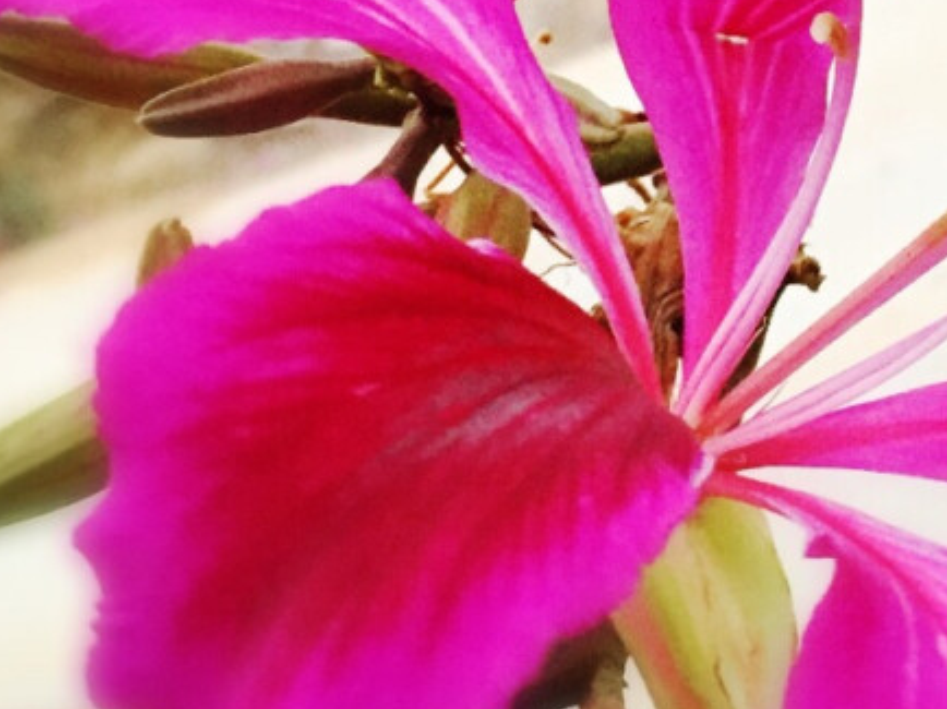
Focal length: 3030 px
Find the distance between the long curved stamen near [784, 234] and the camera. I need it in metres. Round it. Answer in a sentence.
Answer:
Measured from the camera, the long curved stamen near [784, 234] is 0.19 m away.
